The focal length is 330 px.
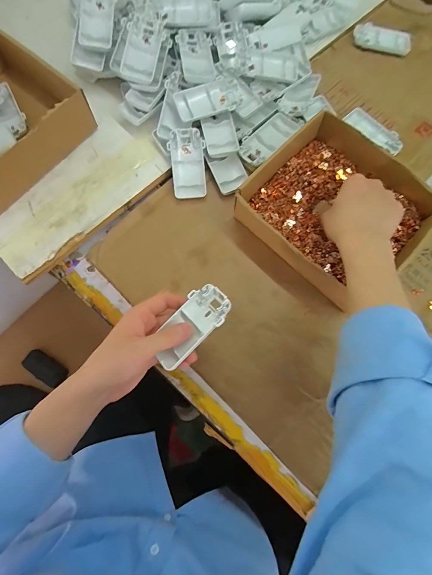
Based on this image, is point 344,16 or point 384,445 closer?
point 384,445

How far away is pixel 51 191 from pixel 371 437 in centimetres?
48.1

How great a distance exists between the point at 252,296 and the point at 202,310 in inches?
4.18

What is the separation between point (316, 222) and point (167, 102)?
0.273 m

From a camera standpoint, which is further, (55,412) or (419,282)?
(419,282)

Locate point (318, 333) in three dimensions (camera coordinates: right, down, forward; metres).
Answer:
(0.134, 0.061, 0.429)

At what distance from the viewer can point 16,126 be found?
484 millimetres

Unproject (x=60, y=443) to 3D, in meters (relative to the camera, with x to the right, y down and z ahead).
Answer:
(-0.154, 0.154, 0.323)

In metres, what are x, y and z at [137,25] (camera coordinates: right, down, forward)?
(-0.110, -0.369, 0.459)

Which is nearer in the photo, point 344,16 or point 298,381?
point 298,381

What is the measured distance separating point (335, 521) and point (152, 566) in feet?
0.965

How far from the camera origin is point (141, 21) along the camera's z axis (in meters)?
0.460

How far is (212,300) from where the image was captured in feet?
1.176

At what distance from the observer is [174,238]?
1.502ft

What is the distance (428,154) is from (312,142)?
18.4 cm

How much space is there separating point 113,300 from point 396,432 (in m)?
0.361

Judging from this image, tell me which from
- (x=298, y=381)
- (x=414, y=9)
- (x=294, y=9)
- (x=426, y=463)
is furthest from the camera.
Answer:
(x=414, y=9)

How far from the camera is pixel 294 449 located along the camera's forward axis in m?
0.389

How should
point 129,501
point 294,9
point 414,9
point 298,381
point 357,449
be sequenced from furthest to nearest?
point 414,9 > point 294,9 > point 129,501 > point 298,381 > point 357,449

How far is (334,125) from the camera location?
0.441m

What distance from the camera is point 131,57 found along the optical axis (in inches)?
18.11

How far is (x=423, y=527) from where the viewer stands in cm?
19.3

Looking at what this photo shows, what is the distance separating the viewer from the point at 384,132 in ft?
1.628
